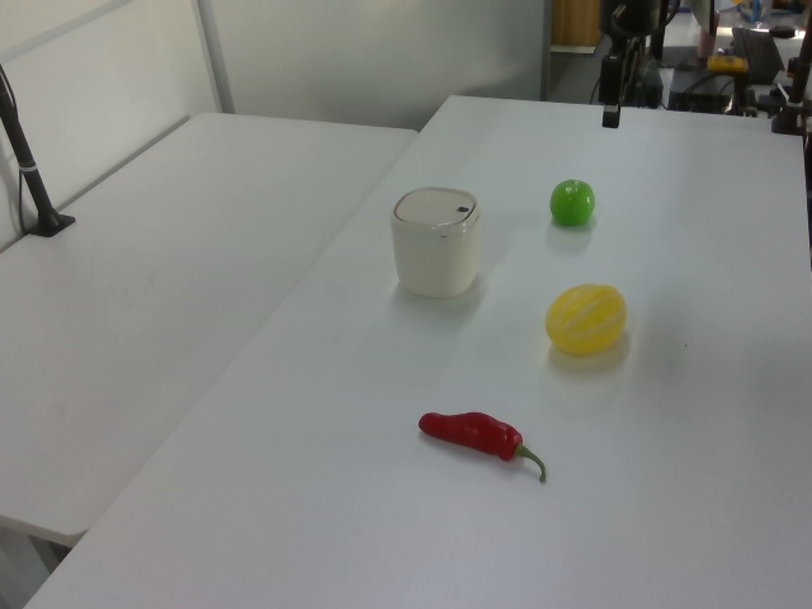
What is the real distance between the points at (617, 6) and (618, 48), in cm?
5.2
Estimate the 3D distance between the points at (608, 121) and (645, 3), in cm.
15.4
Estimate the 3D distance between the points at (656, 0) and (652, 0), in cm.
0.7
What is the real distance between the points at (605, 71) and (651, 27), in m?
0.077
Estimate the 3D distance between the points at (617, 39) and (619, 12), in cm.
3.4
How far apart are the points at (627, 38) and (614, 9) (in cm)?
3.9
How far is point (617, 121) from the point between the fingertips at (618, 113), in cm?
4.6
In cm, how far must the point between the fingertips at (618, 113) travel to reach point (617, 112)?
5.0
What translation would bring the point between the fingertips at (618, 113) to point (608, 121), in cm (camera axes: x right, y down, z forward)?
-2.4, 2.0, -3.9
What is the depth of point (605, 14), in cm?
96.8
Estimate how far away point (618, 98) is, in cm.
98.6
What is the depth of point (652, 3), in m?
0.944
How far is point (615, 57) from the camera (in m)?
0.968
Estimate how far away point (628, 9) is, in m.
0.947
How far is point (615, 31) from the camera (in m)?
0.968
